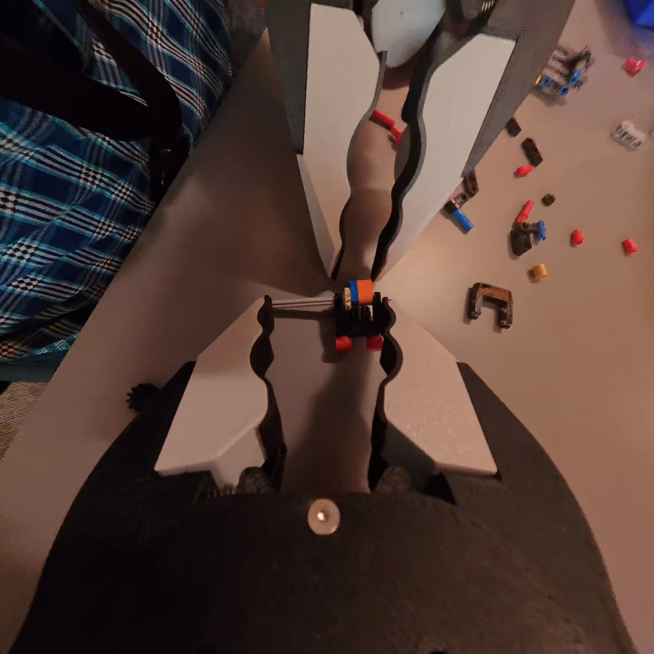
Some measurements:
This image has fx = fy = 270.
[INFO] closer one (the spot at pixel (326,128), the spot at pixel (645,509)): The spot at pixel (326,128).
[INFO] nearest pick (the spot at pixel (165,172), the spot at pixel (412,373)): The spot at pixel (412,373).
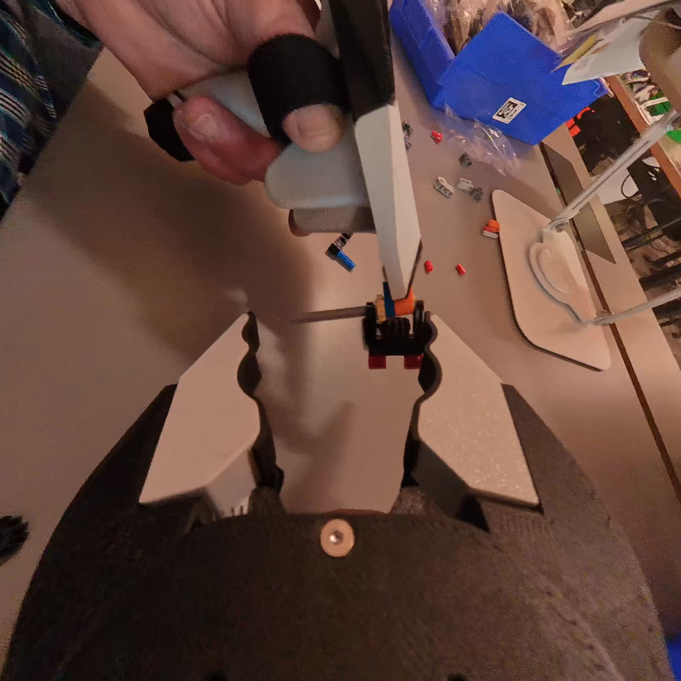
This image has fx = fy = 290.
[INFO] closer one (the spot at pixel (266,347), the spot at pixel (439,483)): The spot at pixel (439,483).
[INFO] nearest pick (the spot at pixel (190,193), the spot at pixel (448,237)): The spot at pixel (190,193).
